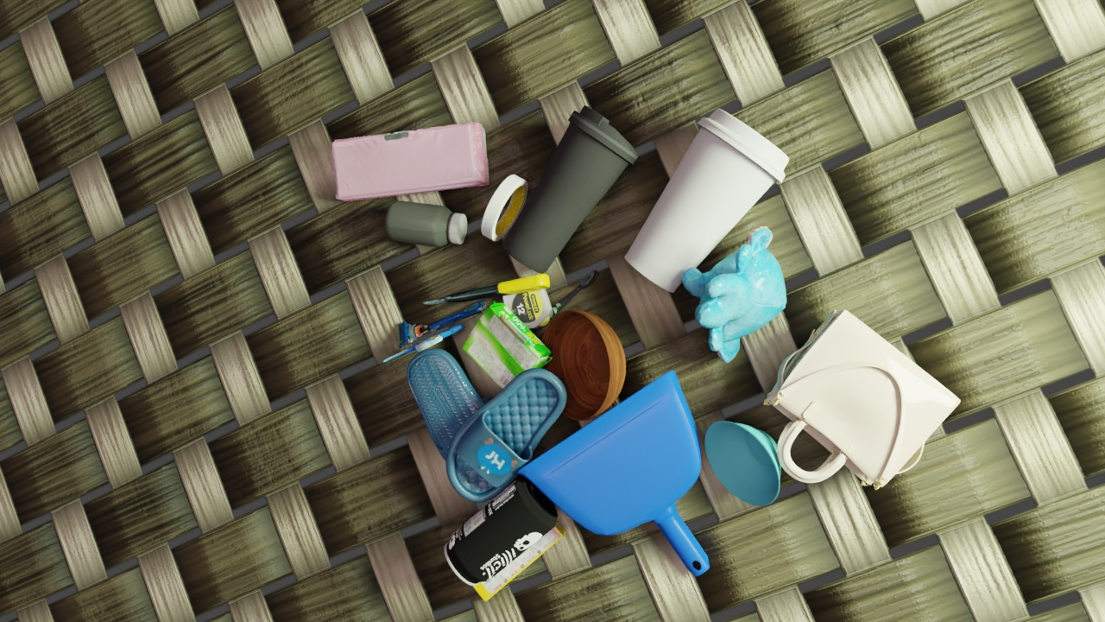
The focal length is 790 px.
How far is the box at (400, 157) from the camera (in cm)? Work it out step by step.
Edges: (334, 171), (487, 152)
True size across the view ≈ 22.5 cm
Size in the image = √((487 − 334)² + (171 − 152)²) = 154 px
Distance from the camera = focal length × true size / size in the image = 790 × 22.5 / 154 = 115.4 cm
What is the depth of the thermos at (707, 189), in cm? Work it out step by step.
Edges: (754, 129), (652, 283)
True size across the view ≈ 24.0 cm
Size in the image = √((754 − 652)² + (283 − 129)²) = 185 px
Distance from the camera = focal length × true size / size in the image = 790 × 24.0 / 185 = 102.5 cm
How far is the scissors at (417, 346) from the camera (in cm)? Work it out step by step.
Edges: (381, 363), (463, 326)
True size across the view ≈ 12.6 cm
Size in the image = √((463 − 381)² + (363 − 326)²) = 90 px
Distance from the camera = focal length × true size / size in the image = 790 × 12.6 / 90 = 110.6 cm
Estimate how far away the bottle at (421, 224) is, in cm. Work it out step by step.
Edges: (385, 220), (467, 230)
True size across the view ≈ 11.8 cm
Size in the image = √((467 − 385)² + (230 − 220)²) = 83 px
Distance from the camera = focal length × true size / size in the image = 790 × 11.8 / 83 = 112.3 cm
